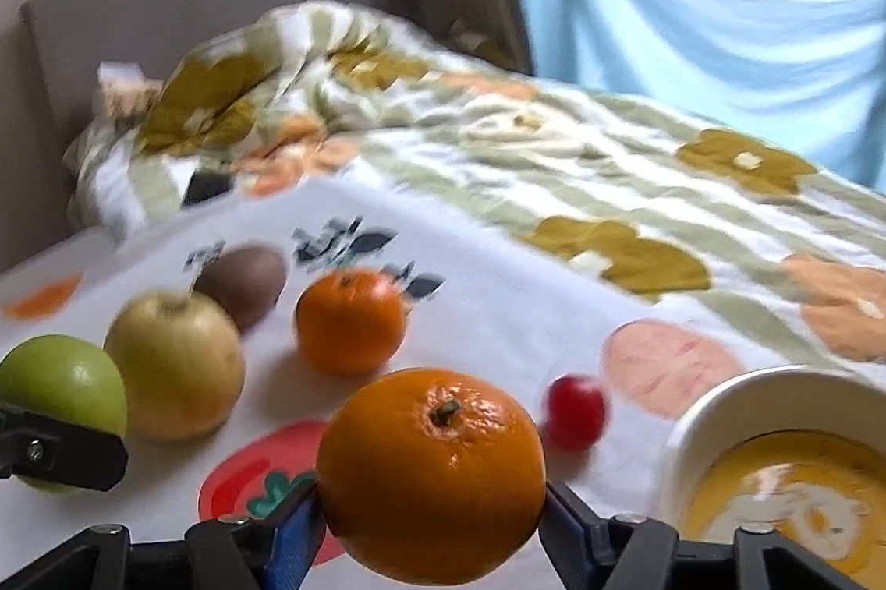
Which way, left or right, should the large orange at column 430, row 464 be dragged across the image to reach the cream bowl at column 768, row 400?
Right

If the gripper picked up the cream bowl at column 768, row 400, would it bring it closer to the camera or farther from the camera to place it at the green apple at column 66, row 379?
Closer

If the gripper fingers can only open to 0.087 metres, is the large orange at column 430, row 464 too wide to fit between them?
No

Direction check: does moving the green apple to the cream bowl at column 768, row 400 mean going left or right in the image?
Right

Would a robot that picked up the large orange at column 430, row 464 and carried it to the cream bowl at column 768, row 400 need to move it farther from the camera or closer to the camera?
Farther

